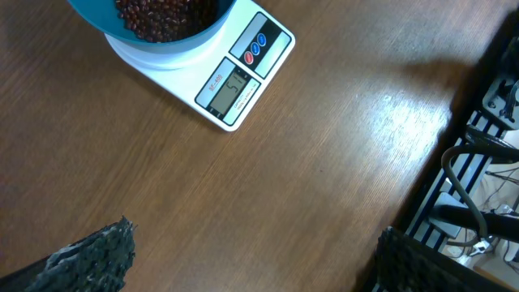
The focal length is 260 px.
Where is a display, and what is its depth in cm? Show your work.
Pixel: (233, 86)
Edges: (216, 109), (240, 76)
Apparent size = sqrt((240 - 216)^2 + (109 - 76)^2) = 41 px
True size ≈ 5.0 cm
Depth = focal length * true size / apparent size = 260 * 5.0 / 41 = 31.7 cm
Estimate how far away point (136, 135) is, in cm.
32.4
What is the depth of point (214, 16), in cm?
29.9
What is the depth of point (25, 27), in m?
0.312
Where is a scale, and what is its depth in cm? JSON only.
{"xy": [216, 75], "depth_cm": 31.8}
